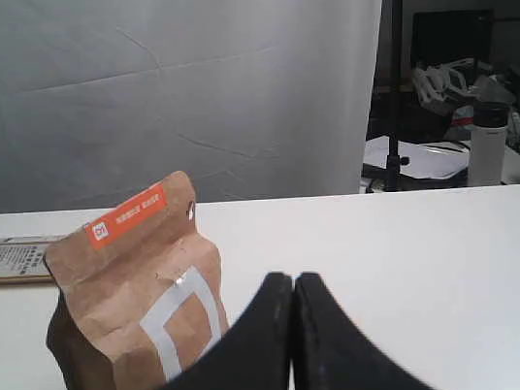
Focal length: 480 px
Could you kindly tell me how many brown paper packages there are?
There is one brown paper package.
Work out how far the gripper fingertips are from the brown-and-orange pouch located at (133, 295). Use mm. Tell me briefly.
About 208 millimetres.
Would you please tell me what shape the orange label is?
The orange label is roughly rectangular.
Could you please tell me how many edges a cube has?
A cube has twelve edges.
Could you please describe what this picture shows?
A crumpled brown paper package with an orange label and a white label is on a white table, with a grey partition and some cluttered items behind it, and dark gripper fingers at the bottom edge.
